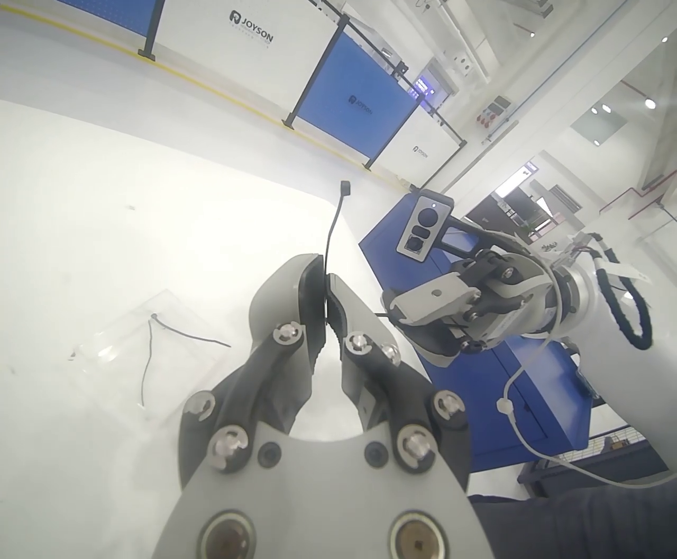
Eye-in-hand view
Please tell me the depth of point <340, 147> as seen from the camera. Point <340, 147> sits about 349.4 cm away.
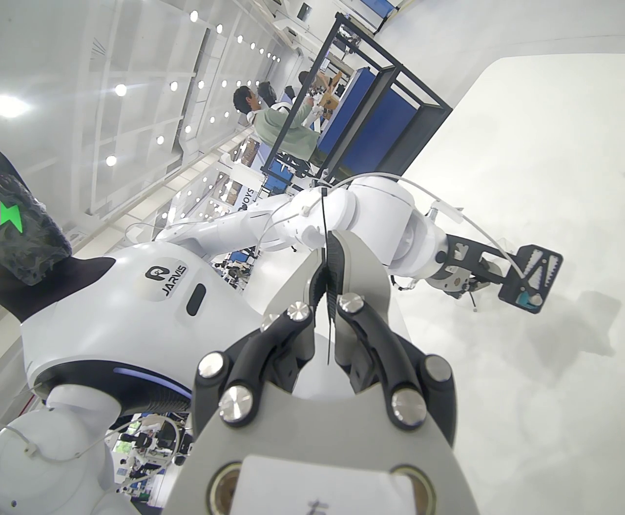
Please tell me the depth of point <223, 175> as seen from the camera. Point <223, 175> sits about 565.1 cm away.
